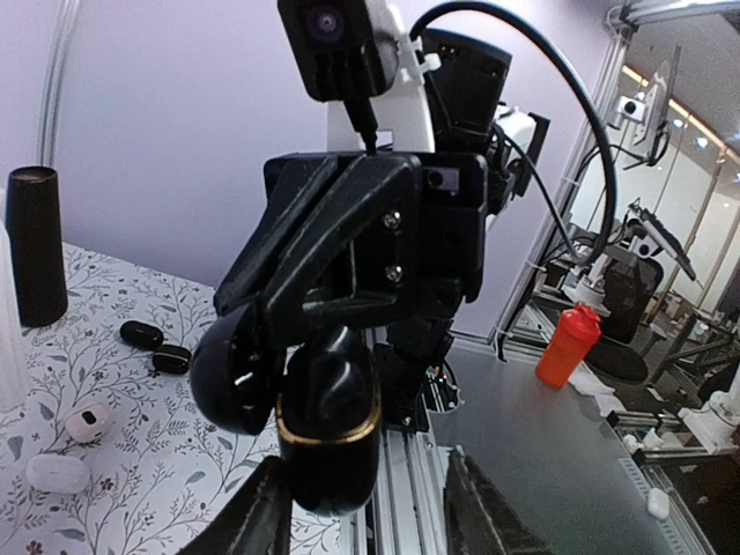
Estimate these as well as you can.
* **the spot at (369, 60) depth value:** 12.8 cm
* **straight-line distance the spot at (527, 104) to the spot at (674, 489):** 75.8 cm
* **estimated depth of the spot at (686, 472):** 53.8 cm
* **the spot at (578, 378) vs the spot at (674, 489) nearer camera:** The spot at (674, 489)
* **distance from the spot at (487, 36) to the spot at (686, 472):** 91.6 cm
